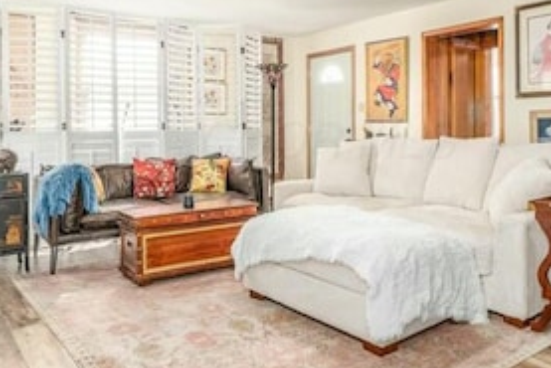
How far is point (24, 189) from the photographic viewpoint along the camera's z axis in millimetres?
4763

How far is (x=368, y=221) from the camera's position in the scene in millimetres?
3217

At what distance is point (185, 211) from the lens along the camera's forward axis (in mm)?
4262

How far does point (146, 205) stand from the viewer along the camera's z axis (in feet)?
15.4

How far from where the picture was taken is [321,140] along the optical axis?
7308 millimetres

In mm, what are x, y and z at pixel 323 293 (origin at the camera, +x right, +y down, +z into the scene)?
(289, 608, 3006)

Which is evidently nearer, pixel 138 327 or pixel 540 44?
pixel 138 327

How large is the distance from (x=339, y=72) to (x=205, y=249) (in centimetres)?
353

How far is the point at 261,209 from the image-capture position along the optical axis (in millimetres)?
5431

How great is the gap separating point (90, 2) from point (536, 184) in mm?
4729

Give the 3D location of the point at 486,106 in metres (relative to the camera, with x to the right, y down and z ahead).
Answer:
(2.57, -0.95, 5.99)

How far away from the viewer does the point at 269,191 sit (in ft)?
17.9

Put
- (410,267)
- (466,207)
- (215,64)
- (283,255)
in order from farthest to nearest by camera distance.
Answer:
1. (215,64)
2. (466,207)
3. (283,255)
4. (410,267)

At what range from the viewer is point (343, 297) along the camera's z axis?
2863 mm

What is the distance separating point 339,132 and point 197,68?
6.70 ft

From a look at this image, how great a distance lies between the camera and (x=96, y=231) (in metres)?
4.66

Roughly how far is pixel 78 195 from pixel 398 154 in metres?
2.79

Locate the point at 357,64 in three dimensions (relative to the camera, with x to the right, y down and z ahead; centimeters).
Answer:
(108, -157, 656)

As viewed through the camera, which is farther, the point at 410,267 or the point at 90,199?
the point at 90,199

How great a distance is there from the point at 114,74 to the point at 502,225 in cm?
446

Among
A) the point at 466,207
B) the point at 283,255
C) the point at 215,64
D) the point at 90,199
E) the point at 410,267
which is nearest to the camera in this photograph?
the point at 410,267

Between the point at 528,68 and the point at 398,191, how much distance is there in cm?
173

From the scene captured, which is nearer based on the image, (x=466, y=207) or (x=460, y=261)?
(x=460, y=261)
